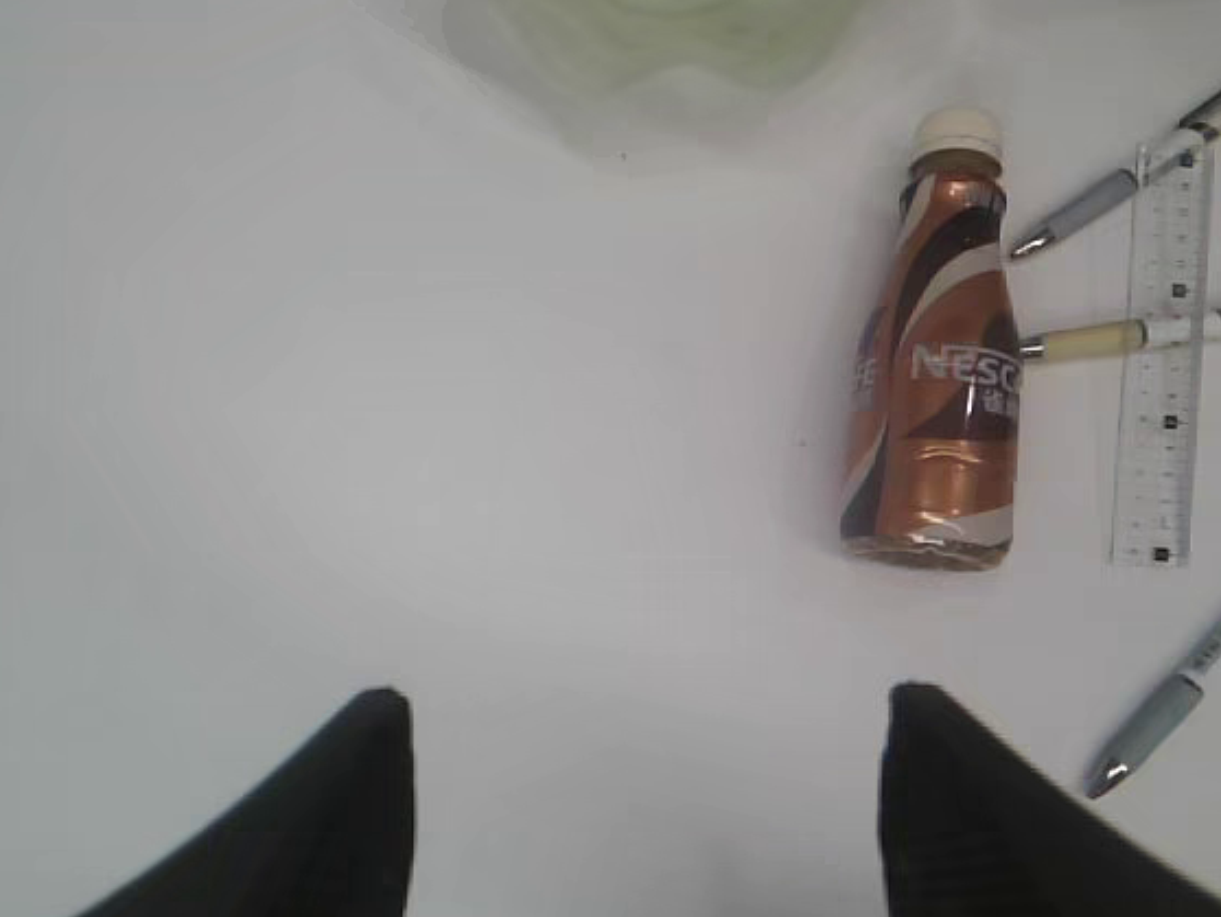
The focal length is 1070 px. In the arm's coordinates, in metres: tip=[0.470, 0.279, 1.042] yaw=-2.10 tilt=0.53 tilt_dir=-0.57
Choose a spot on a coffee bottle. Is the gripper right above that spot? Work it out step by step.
Coffee bottle: at (939, 364)
Spot straight below the gripper: (618, 691)
Gap right in the image ≈ 0.104 m
Gap up in the image ≈ 0.109 m
Image right, in the arm's axes = (cos(yaw), sin(yaw)) = (cos(-2.10), sin(-2.10)) = (-0.505, -0.863)
Image up, in the arm's axes = (-sin(yaw), cos(yaw)) = (0.863, -0.505)
Move = gap right × image right + gap up × image up = 0.104 × (-0.505, -0.863) + 0.109 × (0.863, -0.505) = (0.042, -0.145) m
Target = tip + move = (0.470, 0.279) + (0.042, -0.145) = (0.512, 0.134) m
Distance to move = √(0.042² + (-0.145)²) = 0.151 m
Lined up (within 0.02 m)? 0.151 ≥ 0.02, so no
